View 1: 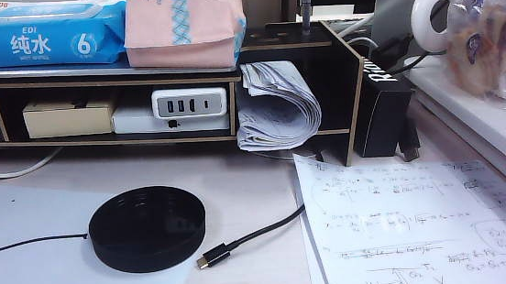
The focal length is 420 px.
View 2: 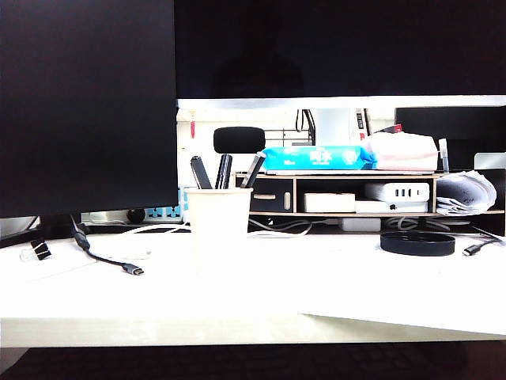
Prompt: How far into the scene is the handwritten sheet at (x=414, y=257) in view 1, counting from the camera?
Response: 13.0 inches

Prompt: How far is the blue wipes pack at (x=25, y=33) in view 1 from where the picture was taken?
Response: 16.1 inches

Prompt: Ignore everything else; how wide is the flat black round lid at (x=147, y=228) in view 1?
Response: 3.8 inches

